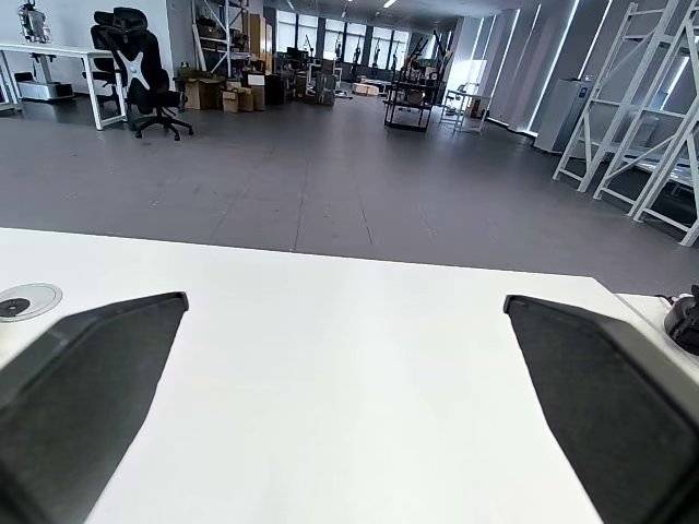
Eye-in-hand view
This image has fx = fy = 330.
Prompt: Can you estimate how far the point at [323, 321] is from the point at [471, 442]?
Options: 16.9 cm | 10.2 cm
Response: 16.9 cm

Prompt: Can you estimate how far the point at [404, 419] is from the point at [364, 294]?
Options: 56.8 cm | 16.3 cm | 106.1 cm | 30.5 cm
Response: 16.3 cm

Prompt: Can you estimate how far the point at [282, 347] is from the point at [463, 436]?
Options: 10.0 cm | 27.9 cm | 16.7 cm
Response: 16.7 cm

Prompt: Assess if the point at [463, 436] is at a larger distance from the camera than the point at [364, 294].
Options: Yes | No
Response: No

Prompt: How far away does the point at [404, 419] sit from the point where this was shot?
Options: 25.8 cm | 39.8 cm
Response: 25.8 cm

